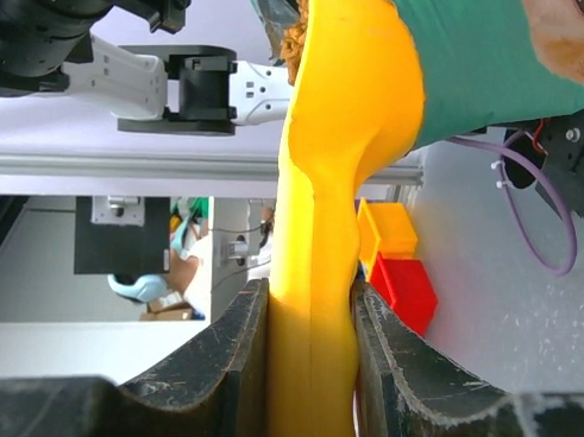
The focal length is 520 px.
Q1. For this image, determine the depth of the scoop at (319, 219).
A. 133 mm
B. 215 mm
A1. A. 133 mm

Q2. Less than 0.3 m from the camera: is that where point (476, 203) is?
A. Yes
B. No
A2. B. No

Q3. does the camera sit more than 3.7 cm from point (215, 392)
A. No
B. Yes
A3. B. Yes

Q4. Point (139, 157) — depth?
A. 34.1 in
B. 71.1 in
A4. A. 34.1 in

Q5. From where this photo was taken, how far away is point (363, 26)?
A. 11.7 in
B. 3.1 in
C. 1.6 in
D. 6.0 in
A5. D. 6.0 in

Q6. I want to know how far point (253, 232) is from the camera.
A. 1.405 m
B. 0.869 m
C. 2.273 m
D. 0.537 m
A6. A. 1.405 m

